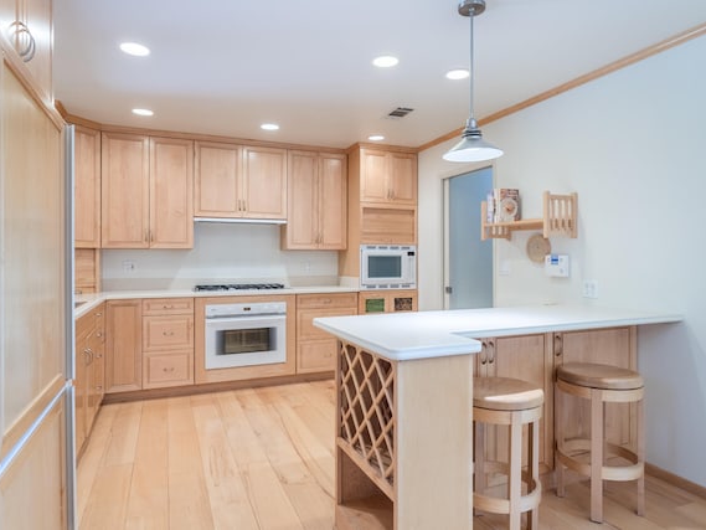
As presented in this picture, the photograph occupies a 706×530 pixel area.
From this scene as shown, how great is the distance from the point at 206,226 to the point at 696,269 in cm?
410

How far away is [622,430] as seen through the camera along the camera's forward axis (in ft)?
8.48

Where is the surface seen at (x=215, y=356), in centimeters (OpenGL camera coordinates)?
(-124, -83, -427)

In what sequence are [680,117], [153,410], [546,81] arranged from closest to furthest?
1. [680,117]
2. [546,81]
3. [153,410]

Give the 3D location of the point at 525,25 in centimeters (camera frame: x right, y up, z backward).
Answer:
(86, 119, -230)

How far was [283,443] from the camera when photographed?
309 centimetres

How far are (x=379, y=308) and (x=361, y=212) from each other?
0.99 metres

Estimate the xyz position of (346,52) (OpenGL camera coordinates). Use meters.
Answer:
(-0.03, 1.20, -2.66)

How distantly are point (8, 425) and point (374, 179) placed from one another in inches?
158

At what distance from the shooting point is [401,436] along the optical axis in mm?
1616

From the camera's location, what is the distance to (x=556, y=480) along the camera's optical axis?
244cm

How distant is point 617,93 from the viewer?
8.90ft

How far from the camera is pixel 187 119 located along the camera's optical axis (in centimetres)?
400

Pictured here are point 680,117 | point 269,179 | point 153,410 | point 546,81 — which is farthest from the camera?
point 269,179

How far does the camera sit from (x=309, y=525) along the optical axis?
7.07ft

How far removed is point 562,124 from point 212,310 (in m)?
3.18

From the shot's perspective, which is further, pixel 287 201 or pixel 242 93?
pixel 287 201

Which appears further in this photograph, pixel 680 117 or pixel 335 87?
pixel 335 87

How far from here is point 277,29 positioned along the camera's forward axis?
7.88 feet

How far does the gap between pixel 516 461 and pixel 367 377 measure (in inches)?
26.3

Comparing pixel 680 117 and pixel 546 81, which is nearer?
pixel 680 117

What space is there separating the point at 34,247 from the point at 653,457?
3.06 metres

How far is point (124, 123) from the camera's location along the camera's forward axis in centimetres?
412
